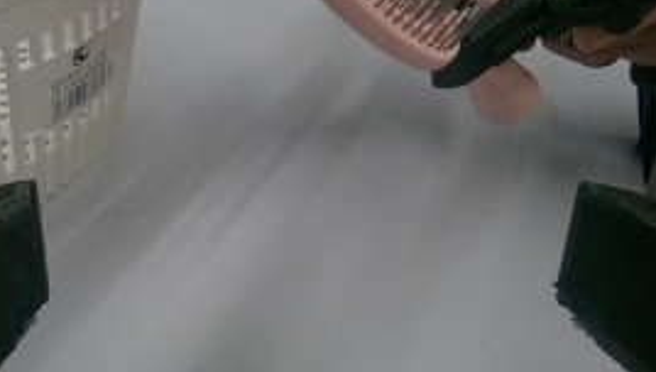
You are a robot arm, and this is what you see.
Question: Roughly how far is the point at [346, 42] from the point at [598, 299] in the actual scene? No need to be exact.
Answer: 0.30 metres

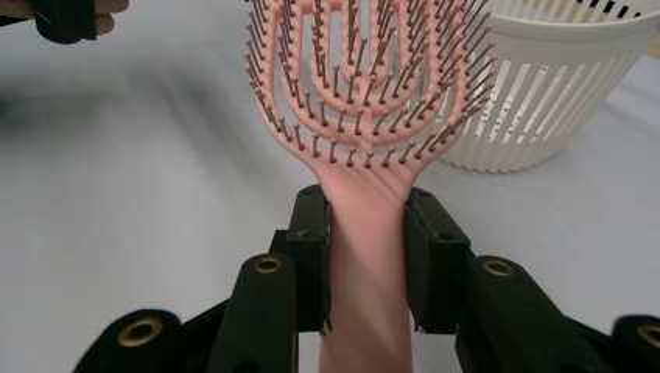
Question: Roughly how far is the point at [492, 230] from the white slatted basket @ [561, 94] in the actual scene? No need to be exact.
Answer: 0.08 metres

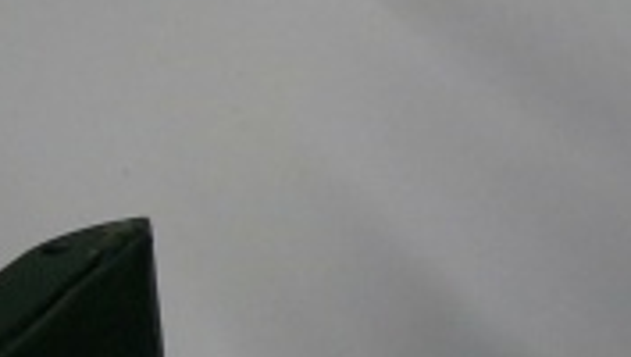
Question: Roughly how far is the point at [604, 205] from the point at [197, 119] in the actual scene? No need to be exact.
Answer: 0.11 metres

